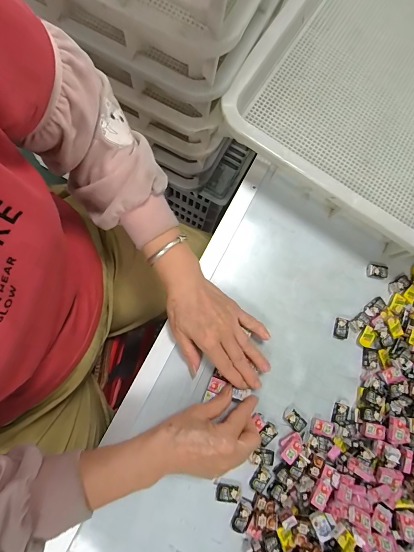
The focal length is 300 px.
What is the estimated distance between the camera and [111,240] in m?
0.440

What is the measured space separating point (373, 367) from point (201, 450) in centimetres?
25.6

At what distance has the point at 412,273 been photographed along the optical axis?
1.433 ft

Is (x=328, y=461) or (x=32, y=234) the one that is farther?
(x=328, y=461)

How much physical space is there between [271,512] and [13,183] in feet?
1.394

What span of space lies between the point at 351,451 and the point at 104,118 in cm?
46.6

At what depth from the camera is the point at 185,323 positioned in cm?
35.2

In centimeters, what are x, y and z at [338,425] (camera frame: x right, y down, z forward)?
(16.5, 18.8, 38.1)

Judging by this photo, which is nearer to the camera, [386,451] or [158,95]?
[386,451]

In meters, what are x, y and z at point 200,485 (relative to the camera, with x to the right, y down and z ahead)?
(-0.008, 0.251, 0.362)

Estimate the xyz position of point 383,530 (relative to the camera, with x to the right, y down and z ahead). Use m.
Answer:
(0.199, 0.287, 0.342)

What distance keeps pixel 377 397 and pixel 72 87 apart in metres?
0.475

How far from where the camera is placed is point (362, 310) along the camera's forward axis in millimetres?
423

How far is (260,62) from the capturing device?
0.421 m

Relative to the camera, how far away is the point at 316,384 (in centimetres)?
39.9

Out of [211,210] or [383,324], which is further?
[211,210]

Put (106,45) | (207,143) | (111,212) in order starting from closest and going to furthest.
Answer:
(111,212)
(106,45)
(207,143)

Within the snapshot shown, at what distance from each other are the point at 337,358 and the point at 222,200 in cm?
41.4

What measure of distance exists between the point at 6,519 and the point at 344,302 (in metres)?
0.430

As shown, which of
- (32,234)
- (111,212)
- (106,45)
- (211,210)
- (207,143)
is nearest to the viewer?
(32,234)

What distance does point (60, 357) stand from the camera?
1.179ft

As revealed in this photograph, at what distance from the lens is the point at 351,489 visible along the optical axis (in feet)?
1.153

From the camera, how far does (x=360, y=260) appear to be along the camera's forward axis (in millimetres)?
437
